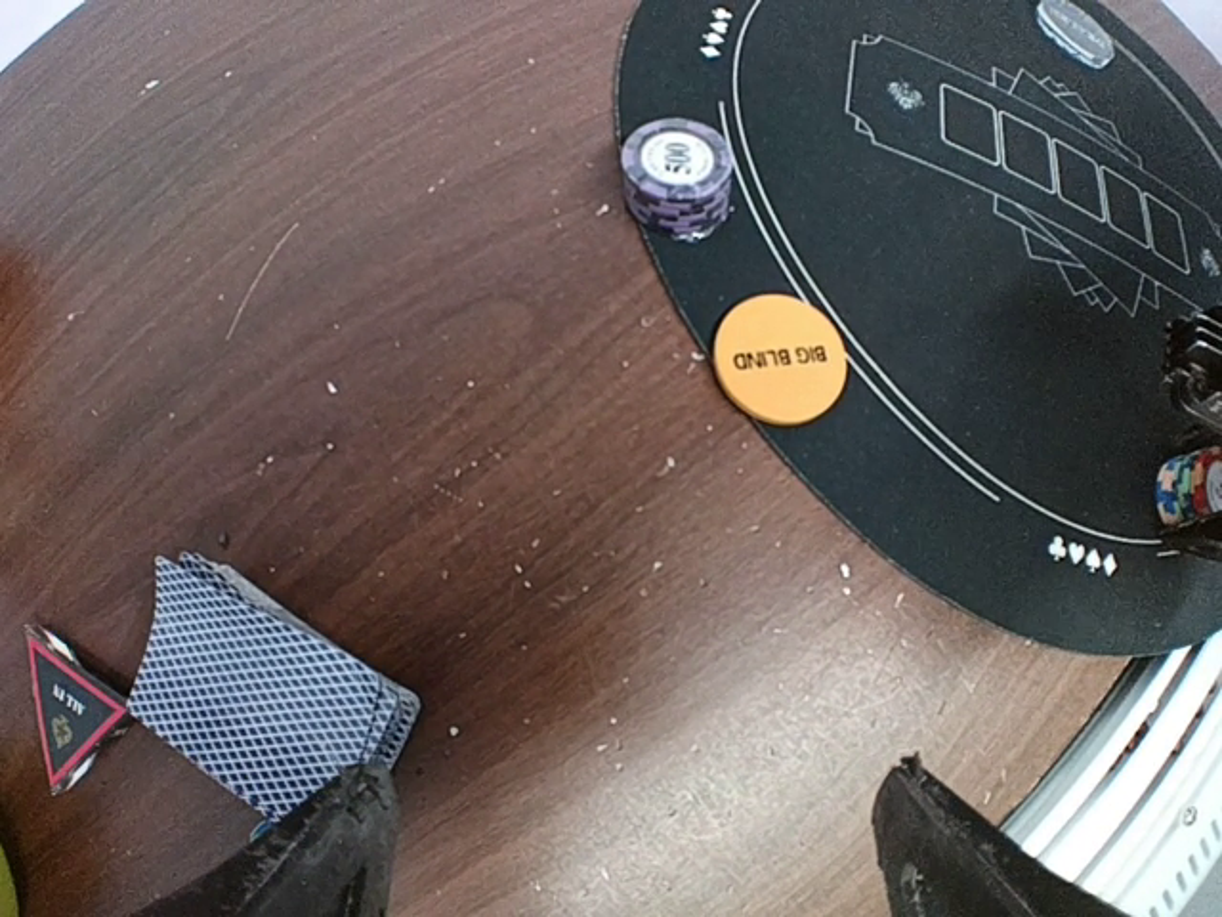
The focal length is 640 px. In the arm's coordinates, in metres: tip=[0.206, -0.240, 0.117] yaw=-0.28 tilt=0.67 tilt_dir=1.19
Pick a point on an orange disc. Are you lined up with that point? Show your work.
Orange disc: pixel (778, 352)
Spot straight below the gripper: (612, 716)
Gap right in the picture: about 0.056 m
Gap up in the picture: about 0.122 m
Picture right, in the arm's axes = (cos(yaw), sin(yaw)) = (cos(-0.28), sin(-0.28)) = (0.961, -0.276)
Picture up, in the arm's axes = (-sin(yaw), cos(yaw)) = (0.276, 0.961)
Move = gap right * picture right + gap up * picture up = 0.056 * (0.961, -0.276) + 0.122 * (0.276, 0.961) = (0.087, 0.102) m
Target = tip + move = (0.206, -0.240) + (0.087, 0.102) = (0.293, -0.138) m
Length of the move = sqrt(0.087^2 + 0.102^2) = 0.134 m
Lined up (within 0.02 m)? 0.134 >= 0.02, so no
